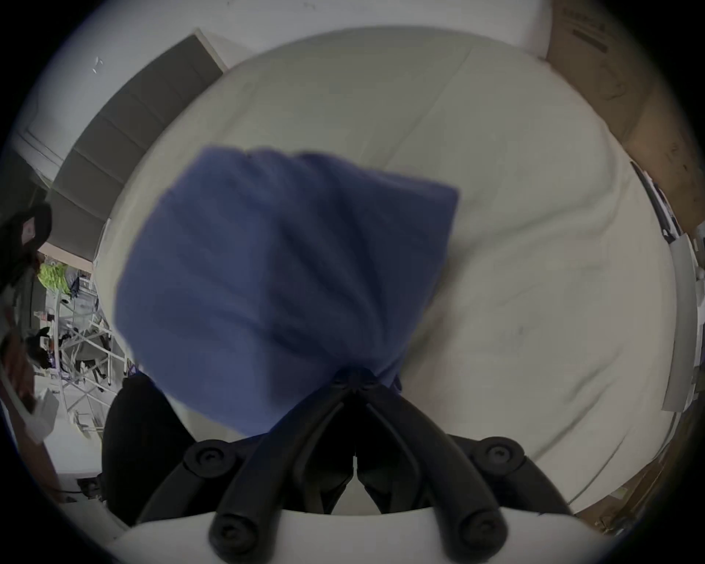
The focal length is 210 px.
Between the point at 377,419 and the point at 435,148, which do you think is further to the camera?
the point at 435,148

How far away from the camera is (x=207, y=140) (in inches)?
7.26

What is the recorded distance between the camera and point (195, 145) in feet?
0.632

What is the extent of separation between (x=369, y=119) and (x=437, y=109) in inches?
2.32

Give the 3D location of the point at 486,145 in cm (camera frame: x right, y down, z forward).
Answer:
(9.5, -9.7, 10.7)

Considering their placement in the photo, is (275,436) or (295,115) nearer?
(275,436)

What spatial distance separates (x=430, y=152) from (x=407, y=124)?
0.035m

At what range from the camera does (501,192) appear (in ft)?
0.325

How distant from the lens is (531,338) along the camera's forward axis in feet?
0.272

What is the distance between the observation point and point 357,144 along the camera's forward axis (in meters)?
0.128

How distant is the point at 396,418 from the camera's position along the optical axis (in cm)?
6.2

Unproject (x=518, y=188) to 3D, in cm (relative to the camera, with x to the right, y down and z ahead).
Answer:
(10.6, -6.0, 9.6)

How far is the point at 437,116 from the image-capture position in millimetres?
120

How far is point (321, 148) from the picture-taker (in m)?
0.134

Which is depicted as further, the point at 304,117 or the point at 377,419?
the point at 304,117

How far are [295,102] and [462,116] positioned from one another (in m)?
0.163

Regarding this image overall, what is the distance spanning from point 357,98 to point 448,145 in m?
0.100
